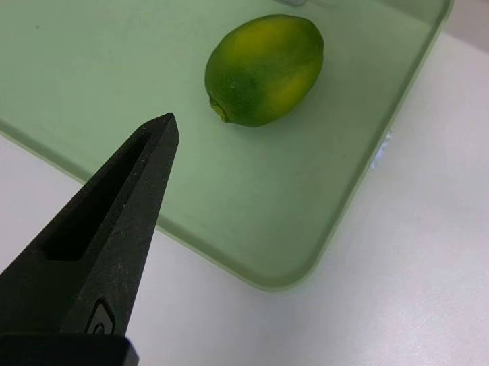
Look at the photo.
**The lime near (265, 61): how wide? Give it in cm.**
9 centimeters, roughly.

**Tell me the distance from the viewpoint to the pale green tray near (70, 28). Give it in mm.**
It's roughly 355 millimeters from the lens.

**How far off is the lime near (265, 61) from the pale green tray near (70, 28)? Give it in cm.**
It's about 19 centimeters.

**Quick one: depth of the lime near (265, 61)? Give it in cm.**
27 centimeters from the camera.

